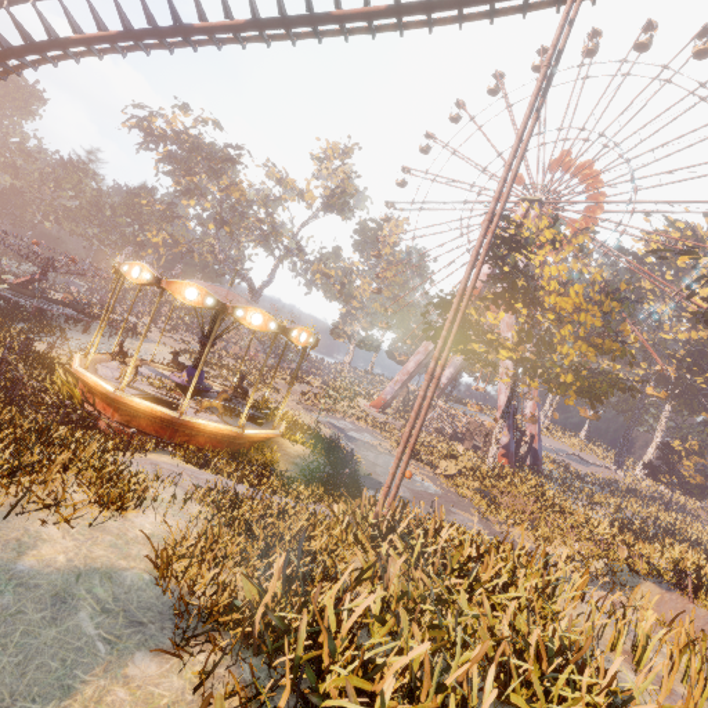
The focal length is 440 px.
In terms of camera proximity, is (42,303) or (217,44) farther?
(42,303)

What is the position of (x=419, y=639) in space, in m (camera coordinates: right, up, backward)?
(0.83, -3.66, -6.01)

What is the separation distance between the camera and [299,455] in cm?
1620

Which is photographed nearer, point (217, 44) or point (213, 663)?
point (213, 663)

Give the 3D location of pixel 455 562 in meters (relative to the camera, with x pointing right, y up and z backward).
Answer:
(2.10, -4.31, -9.64)

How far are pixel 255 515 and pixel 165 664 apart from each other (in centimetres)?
364

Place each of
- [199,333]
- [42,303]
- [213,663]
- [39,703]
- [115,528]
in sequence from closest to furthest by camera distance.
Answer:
1. [39,703]
2. [213,663]
3. [115,528]
4. [42,303]
5. [199,333]

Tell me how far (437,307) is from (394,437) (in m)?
11.7

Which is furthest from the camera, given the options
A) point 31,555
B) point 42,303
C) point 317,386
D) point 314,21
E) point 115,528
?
point 317,386

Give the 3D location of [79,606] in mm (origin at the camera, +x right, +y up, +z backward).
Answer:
(-3012, -2743, -4943)

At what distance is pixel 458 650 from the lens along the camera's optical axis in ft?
18.3

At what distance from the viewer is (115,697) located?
4136 mm

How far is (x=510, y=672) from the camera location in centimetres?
670

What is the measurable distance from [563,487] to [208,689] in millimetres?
40841

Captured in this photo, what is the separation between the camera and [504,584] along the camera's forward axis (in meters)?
9.71

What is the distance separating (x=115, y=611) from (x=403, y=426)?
40191 mm

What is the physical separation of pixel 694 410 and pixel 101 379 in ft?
222

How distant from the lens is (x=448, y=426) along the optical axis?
46.9 meters

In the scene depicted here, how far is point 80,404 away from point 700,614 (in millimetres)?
21740

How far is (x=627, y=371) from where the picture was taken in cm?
7288

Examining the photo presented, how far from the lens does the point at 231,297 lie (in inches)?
603

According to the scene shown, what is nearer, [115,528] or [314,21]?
[115,528]

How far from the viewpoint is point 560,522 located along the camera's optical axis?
24.8 m
